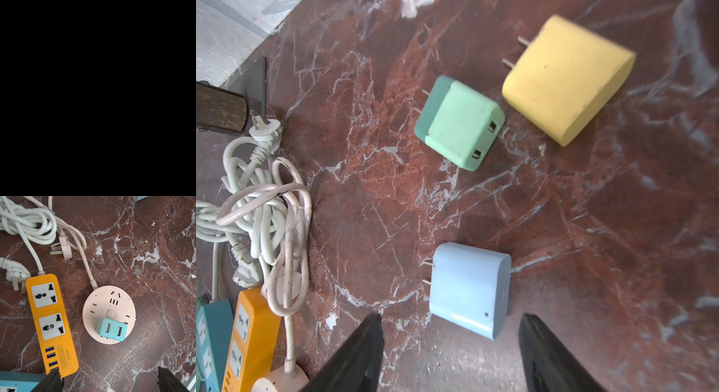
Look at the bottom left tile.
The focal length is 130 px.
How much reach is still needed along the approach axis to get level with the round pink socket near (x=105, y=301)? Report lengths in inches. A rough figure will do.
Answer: 6 in
